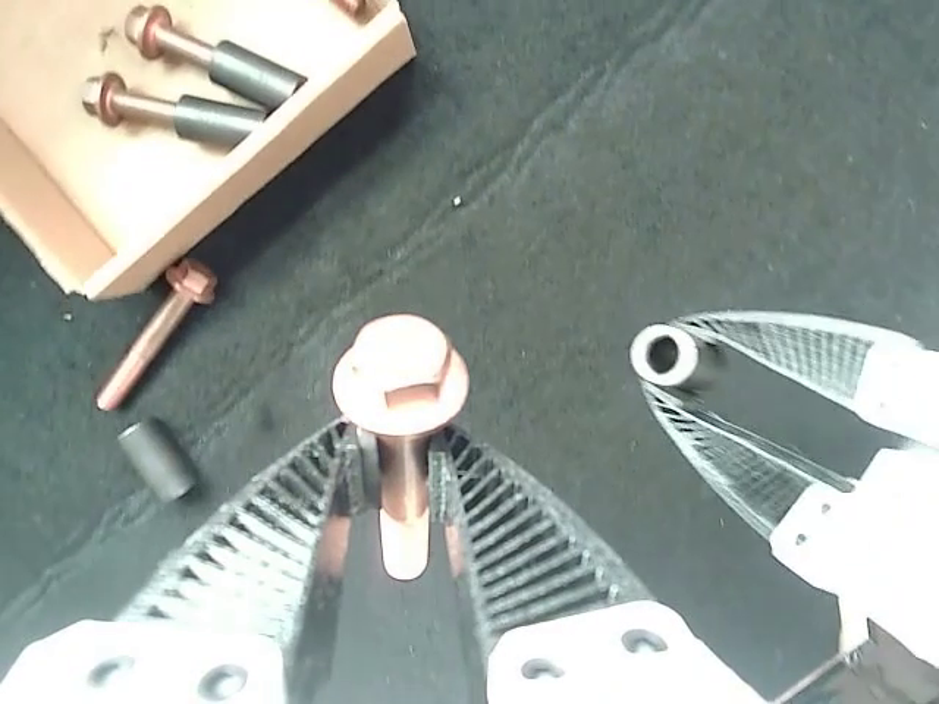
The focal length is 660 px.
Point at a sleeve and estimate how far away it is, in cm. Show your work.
Pixel: (647, 345)
Edges: (653, 382), (675, 329)
Apparent span = √((675 − 653)² + (382 − 329)²) = 57 px
Real span ≈ 1.7 cm
Distance = focal length × real span / apparent span = 660 × 1.7 / 57 = 19.7 cm
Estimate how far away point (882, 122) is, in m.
0.262
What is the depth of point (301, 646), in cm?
8.1
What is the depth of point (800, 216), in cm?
26.8
